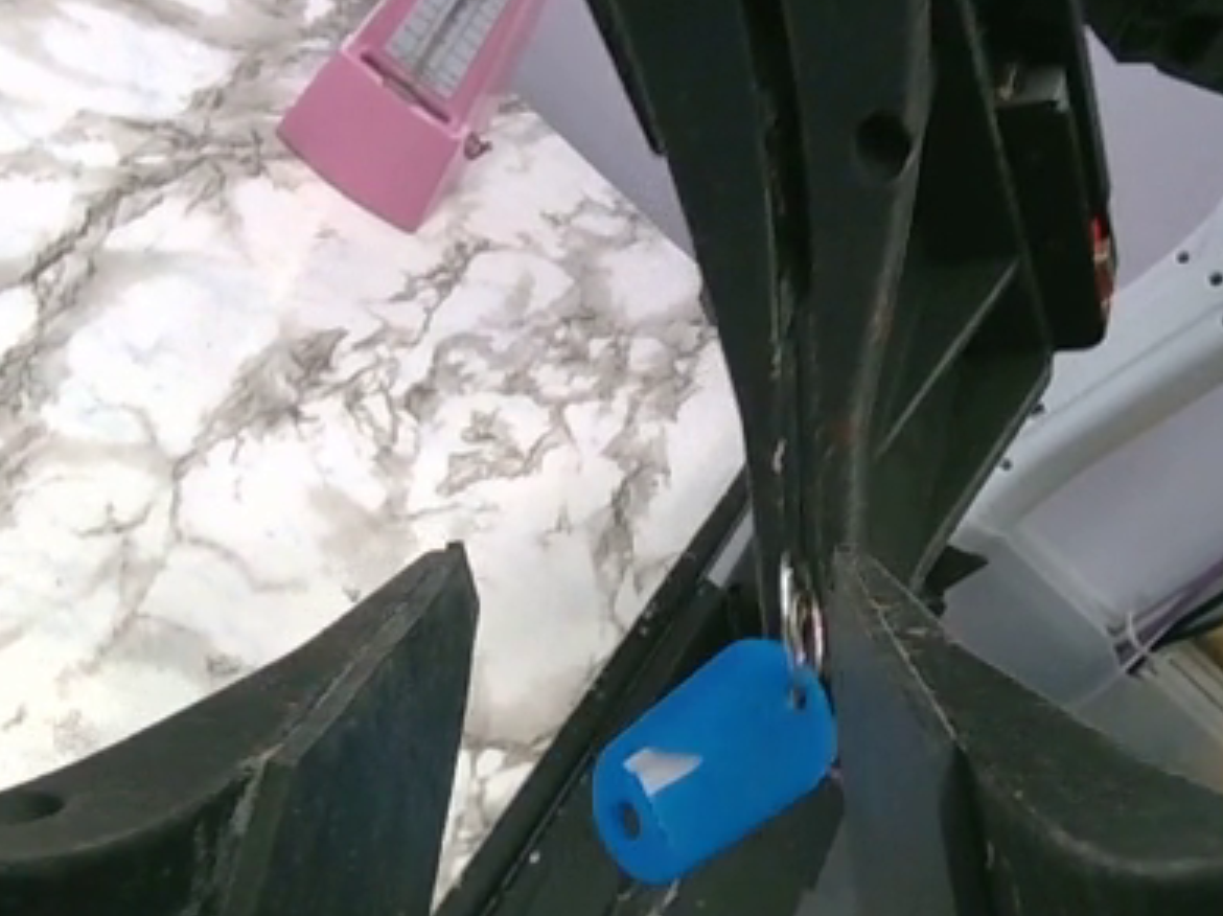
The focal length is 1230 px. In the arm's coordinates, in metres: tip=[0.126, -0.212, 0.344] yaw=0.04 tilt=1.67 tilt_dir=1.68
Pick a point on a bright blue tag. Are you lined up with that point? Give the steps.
Bright blue tag: pixel (710, 763)
Spot straight below the gripper: below the picture
Offset right in the picture ≈ 0.023 m
Offset up in the picture ≈ -0.007 m (as if seen from straight overhead; perspective puts the point's pixel above the landing spot)
Picture right, in the arm's axes = (cos(yaw), sin(yaw)) = (cos(0.04), sin(0.04)) = (0.999, 0.040)
Picture up, in the arm's axes = (-sin(yaw), cos(yaw)) = (-0.040, 0.999)
Move = offset right · picture right + offset up · picture up = 0.023 · (0.999, 0.040) + (-0.007) · (-0.040, 0.999) = (0.023, -0.006) m
New position = tip + move = (0.126, -0.212) + (0.023, -0.006) = (0.149, -0.218) m
Distance to move = √(0.023² + (-0.006)²) = 0.024 m
Lined up (within 0.02 m)? 0.024 ≥ 0.02, so no
